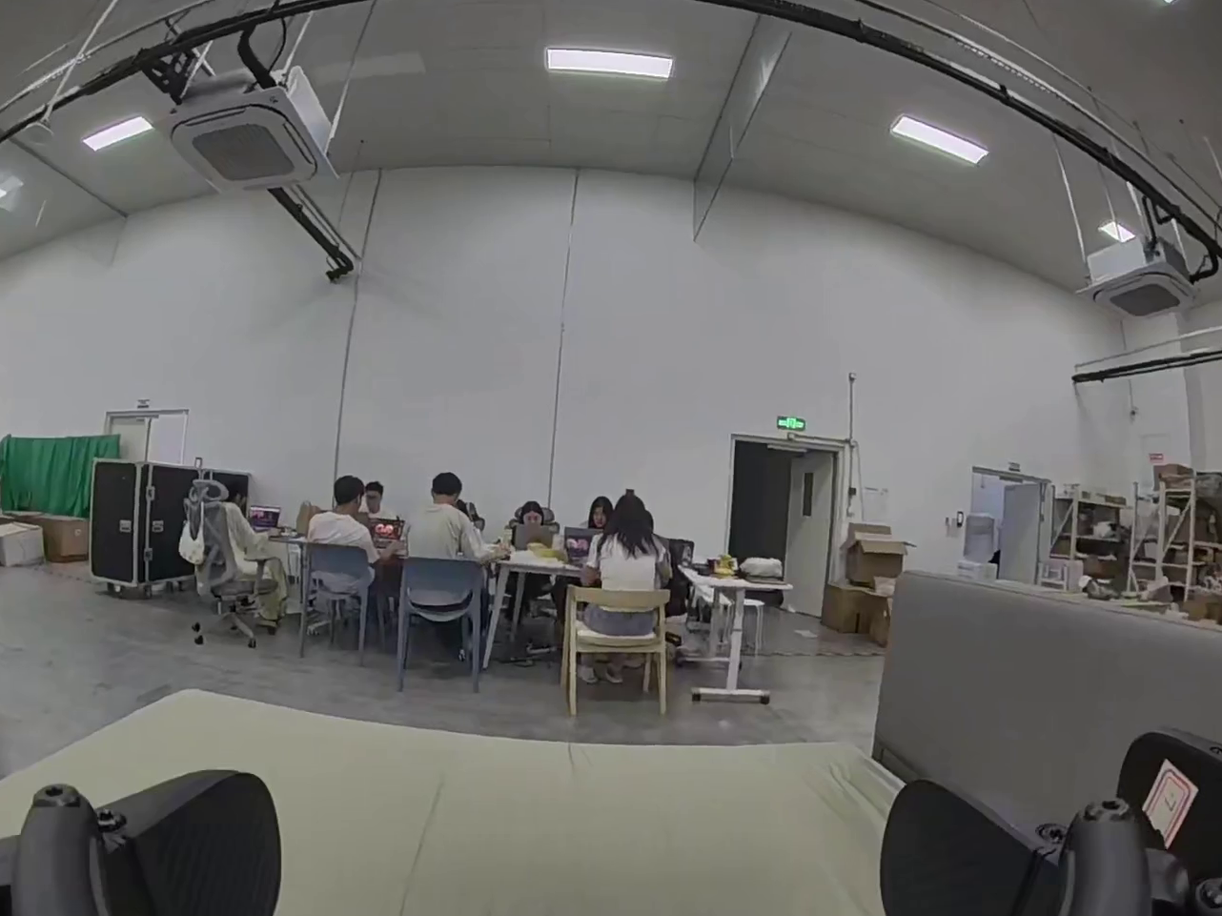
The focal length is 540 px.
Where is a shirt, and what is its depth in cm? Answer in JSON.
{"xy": [442, 531], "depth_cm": 317.6}
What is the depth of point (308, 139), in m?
2.580
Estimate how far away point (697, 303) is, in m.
6.144
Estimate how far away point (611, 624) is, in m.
2.979
